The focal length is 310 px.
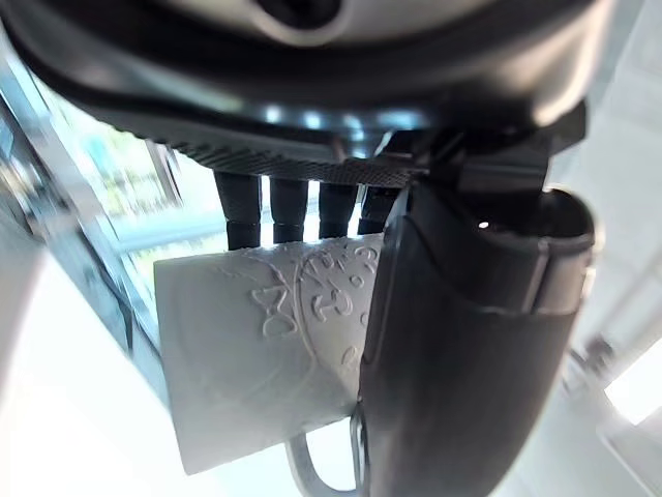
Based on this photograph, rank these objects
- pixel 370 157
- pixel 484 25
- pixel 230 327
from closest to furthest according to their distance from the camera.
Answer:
pixel 484 25 → pixel 370 157 → pixel 230 327

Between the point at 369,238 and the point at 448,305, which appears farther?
the point at 369,238

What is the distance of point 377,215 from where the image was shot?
0.442 ft

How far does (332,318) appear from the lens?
10.1cm

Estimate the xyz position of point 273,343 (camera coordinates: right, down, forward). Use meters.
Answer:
(-0.021, 0.025, 0.094)

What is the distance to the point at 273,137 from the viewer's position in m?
0.060

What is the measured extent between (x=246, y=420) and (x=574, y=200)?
0.090 m

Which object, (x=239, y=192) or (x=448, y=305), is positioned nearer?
(x=448, y=305)

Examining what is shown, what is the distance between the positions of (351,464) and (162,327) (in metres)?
0.067

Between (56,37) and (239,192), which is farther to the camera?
(239,192)

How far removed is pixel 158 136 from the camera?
0.063 meters

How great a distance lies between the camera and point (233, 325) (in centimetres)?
9.4

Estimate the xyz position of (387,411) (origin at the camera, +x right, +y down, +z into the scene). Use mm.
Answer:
(10, 34, 72)

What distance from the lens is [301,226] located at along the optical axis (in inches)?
5.53

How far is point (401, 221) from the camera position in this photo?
61mm

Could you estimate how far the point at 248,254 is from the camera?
110mm

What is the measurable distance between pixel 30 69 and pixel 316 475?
4.47 inches

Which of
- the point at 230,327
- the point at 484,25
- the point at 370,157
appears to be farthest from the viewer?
the point at 230,327

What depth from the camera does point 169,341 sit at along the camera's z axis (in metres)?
0.086

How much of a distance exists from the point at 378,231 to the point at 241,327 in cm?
7.2

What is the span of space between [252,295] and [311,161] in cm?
5.0

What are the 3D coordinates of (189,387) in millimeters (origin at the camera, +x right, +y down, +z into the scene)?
(-40, 33, 82)

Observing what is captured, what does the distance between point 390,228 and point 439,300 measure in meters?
0.018
